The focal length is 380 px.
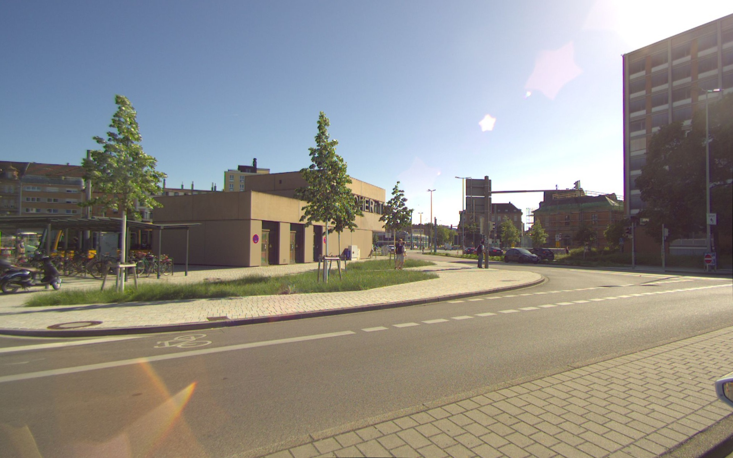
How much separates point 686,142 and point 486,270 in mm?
38076

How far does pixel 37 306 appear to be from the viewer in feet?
29.4

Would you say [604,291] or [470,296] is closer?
[470,296]

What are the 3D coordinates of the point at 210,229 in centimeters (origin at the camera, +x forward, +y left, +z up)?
(2446, 1031, 17)

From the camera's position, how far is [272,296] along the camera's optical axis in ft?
32.8

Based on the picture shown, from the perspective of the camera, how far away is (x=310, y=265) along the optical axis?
23.7m

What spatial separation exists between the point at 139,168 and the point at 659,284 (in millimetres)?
17746

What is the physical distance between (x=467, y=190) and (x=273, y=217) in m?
13.5

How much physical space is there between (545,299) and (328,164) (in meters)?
8.39

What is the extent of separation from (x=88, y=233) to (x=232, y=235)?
910cm

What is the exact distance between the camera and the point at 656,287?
1222cm

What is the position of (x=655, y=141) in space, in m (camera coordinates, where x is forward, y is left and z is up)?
(44.74, -34.09, 10.34)

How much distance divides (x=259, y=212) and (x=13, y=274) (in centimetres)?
1307

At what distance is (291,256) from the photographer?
2764cm

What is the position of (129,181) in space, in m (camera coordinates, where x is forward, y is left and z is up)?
(10.64, 6.80, 1.37)

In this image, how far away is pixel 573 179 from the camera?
1132 inches

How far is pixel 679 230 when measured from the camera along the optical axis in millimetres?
49322

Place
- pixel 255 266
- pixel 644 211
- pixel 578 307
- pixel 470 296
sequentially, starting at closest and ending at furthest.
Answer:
1. pixel 578 307
2. pixel 470 296
3. pixel 255 266
4. pixel 644 211

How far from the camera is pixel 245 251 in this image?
76.1ft

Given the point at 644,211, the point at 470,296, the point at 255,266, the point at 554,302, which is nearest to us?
the point at 554,302

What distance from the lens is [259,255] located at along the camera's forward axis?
24.5 m

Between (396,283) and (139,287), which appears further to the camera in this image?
(396,283)

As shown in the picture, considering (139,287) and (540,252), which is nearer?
(139,287)
